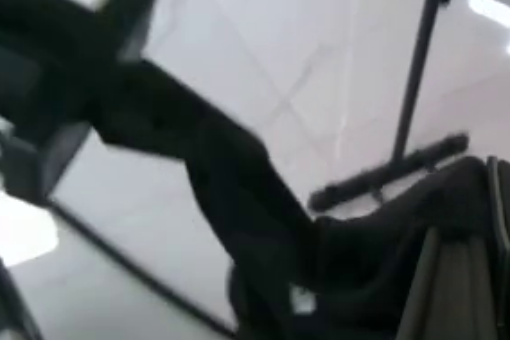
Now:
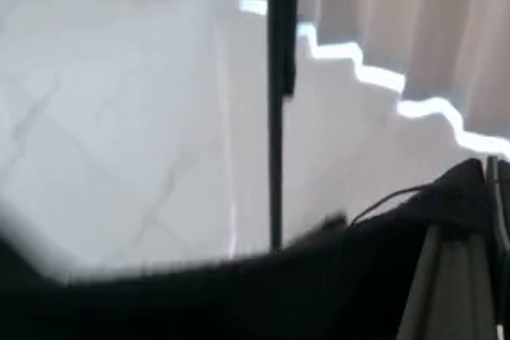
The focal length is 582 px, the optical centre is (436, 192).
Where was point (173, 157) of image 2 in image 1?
[312, 48]
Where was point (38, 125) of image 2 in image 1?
out of view
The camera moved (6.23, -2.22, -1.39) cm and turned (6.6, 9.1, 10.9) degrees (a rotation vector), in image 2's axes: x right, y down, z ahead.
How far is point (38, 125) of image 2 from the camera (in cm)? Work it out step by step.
Match in image 1: out of view, so can't triangulate
Depth ≈ 138.9 cm
